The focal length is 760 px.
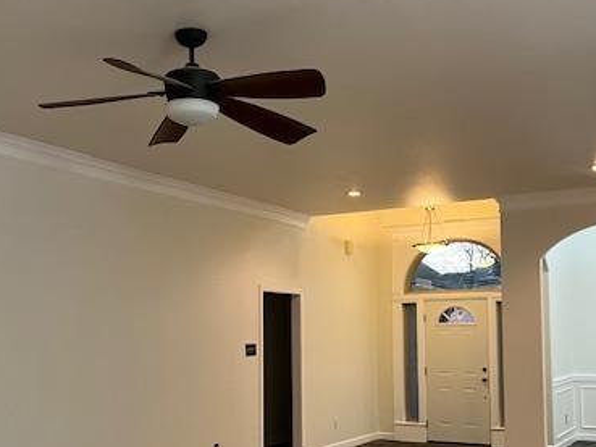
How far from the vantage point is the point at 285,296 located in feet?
30.4

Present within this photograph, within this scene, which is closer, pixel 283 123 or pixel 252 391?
pixel 283 123

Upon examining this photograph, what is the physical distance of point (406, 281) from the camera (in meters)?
10.4

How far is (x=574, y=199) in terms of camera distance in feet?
24.5

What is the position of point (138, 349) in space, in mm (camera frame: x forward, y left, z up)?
(6204, 1321, -1040)

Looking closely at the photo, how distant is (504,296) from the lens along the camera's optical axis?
303 inches

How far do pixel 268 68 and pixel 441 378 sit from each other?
6.89m

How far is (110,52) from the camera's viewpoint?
3807mm

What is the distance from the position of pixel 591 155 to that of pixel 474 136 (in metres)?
1.22

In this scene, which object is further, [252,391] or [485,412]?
[485,412]

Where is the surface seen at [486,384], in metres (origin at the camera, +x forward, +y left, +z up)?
(9.68, -2.41, -2.07)

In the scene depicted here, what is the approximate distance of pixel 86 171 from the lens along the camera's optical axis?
591 centimetres

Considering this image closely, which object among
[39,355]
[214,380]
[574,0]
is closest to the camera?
[574,0]

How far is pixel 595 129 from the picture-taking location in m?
5.34

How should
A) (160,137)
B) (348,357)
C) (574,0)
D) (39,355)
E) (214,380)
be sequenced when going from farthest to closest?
1. (348,357)
2. (214,380)
3. (39,355)
4. (160,137)
5. (574,0)

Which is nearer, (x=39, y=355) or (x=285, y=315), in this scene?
(x=39, y=355)

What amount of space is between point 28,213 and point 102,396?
152 centimetres

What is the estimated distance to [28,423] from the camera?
17.0 ft

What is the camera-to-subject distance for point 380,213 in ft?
34.2

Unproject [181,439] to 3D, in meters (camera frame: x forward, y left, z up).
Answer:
(6.58, 1.03, -1.91)

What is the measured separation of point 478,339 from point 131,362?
5252 mm

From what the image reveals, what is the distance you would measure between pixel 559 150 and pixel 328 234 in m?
3.87

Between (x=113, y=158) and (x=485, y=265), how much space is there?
5.77 metres
